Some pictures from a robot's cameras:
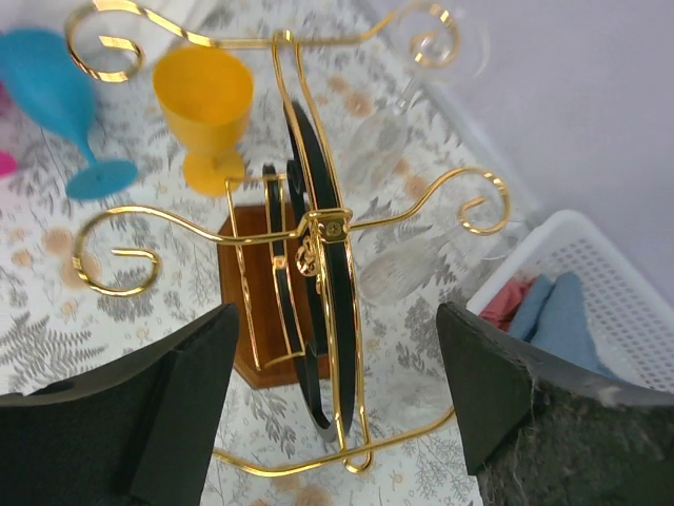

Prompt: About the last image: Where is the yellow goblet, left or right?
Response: left

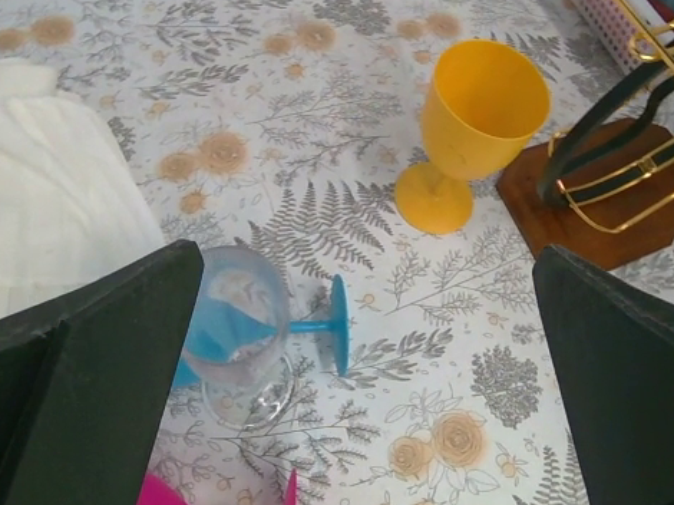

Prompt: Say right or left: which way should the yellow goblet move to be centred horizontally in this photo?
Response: left

